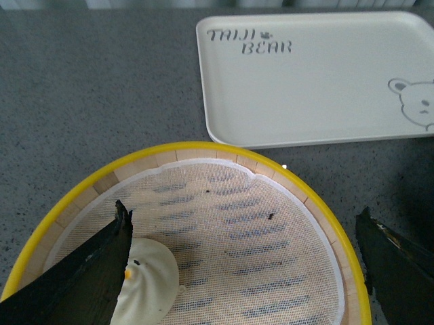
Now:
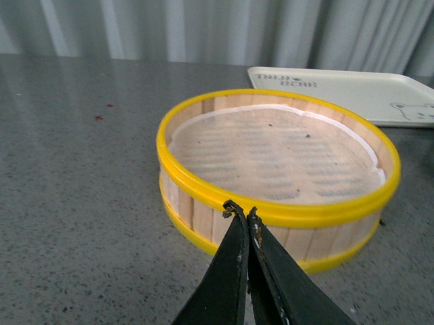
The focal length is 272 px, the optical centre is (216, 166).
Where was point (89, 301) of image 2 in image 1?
out of view
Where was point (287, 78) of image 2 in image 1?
[252, 34]
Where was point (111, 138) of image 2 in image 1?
out of view
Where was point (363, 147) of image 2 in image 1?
[332, 262]
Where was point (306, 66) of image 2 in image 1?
[281, 3]
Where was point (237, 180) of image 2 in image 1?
out of view
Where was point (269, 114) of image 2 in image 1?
[206, 172]
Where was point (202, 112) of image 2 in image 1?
[98, 193]
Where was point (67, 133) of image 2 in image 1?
out of view
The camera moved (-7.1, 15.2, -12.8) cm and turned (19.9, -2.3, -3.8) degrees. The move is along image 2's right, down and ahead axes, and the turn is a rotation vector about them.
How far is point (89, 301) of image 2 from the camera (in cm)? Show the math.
Match in image 1: out of view, so can't triangulate
Depth by eye: about 17.9 cm
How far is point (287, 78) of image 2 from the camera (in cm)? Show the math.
Match in image 1: (252, 34)
Lens distortion: small
Corrected for the turn = (252, 34) rotated by (-19.9, 2.3, 3.8) degrees = (264, 140)
Disparity in y = 140 - 78 = 62 px
Pixels from centre = 140 - 166 = -26 px
Depth = (focal length * move down - pixels from centre * move ahead) / disparity = (272 * 15.2 - (-26) * (-12.8)) / 62 = (4134.4 - 332.8) / 62 = 3801.6 / 62 = 61.3 cm
